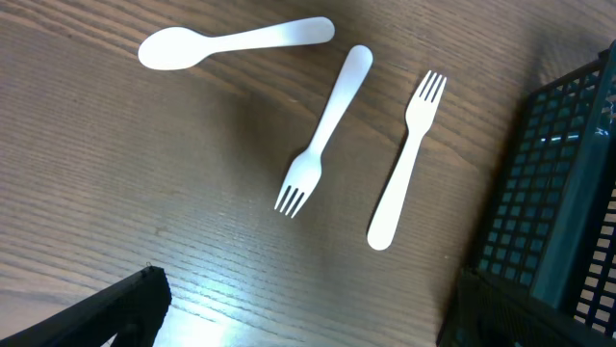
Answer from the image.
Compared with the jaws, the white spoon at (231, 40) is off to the left.
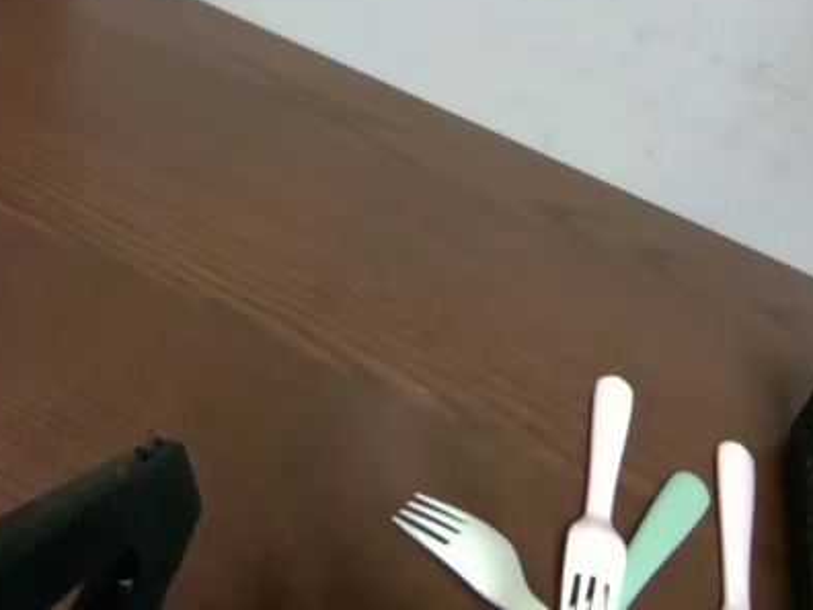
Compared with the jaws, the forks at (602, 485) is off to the right.
